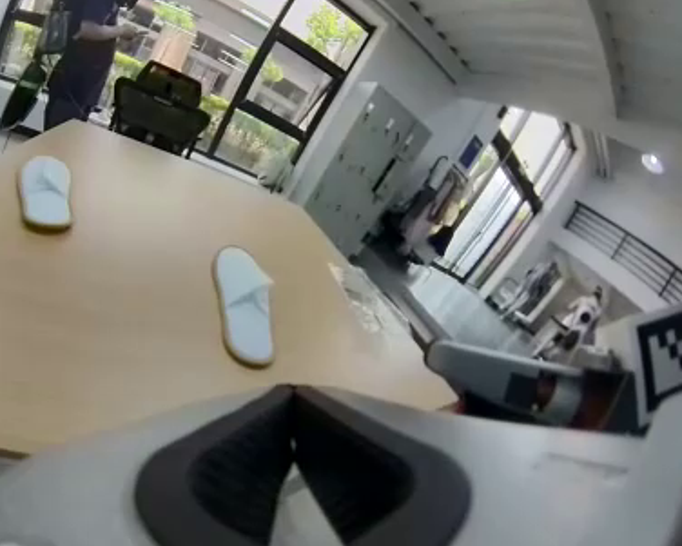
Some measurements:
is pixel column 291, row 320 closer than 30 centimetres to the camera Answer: no
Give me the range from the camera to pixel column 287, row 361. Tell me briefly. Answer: Looks like 38.5 centimetres.
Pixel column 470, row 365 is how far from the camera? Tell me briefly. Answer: The camera is 19.4 centimetres from pixel column 470, row 365.
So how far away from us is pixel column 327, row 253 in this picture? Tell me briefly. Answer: Approximately 88.5 centimetres.
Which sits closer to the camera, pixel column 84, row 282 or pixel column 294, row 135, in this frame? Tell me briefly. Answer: Looks like pixel column 84, row 282.
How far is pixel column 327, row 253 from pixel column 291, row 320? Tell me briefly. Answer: My estimate is 44.0 centimetres.
